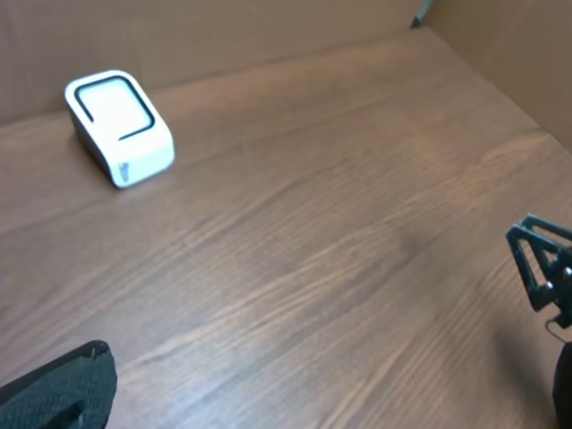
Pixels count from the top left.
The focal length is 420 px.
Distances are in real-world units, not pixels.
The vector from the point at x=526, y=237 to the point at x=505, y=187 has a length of 42.0 cm.
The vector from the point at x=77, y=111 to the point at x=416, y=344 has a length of 51.8 cm.
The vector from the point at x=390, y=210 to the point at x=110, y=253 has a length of 40.7 cm.
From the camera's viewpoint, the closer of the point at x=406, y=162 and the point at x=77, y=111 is the point at x=77, y=111.
